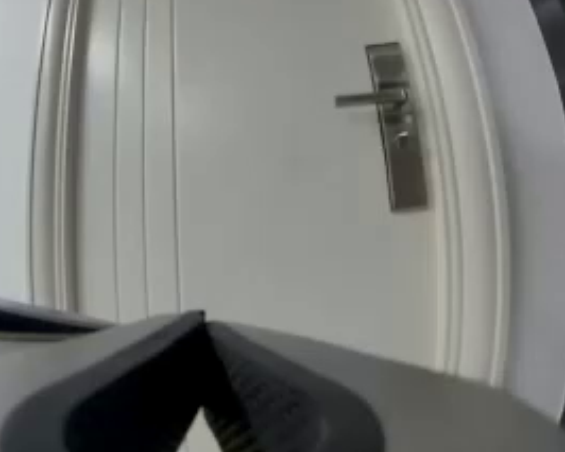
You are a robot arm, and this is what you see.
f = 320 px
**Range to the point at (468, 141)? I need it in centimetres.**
57.1 centimetres.

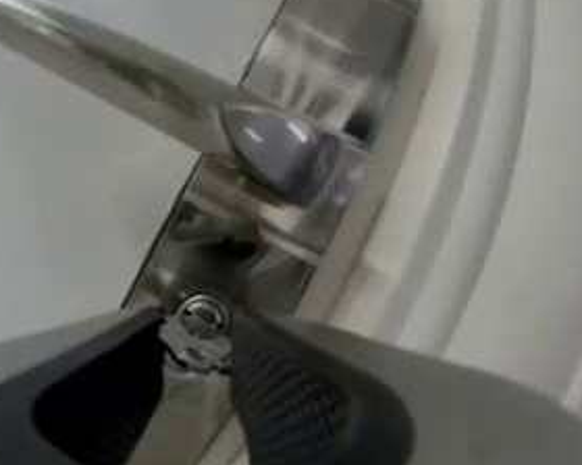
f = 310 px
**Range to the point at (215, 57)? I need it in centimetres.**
13.5 centimetres.

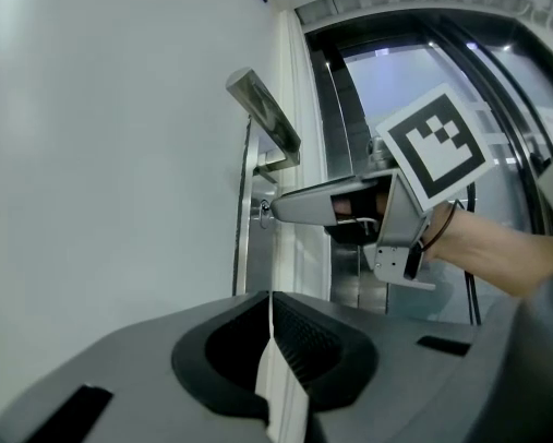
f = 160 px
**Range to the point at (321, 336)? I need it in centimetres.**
6.6 centimetres.

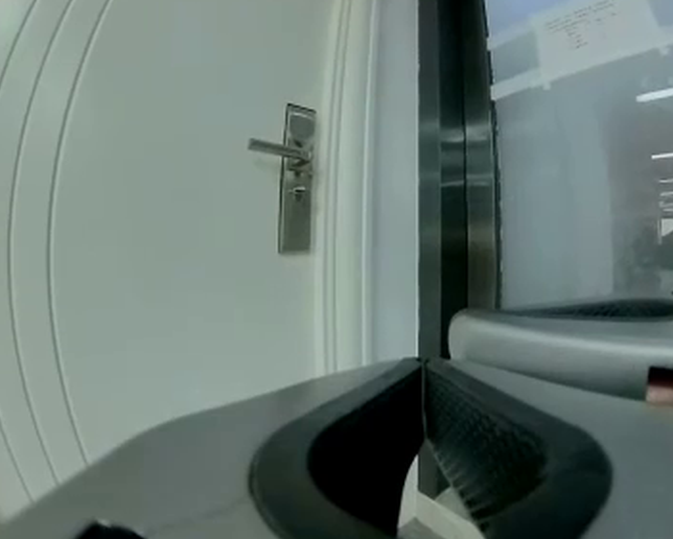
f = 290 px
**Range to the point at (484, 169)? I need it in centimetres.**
74.2 centimetres.

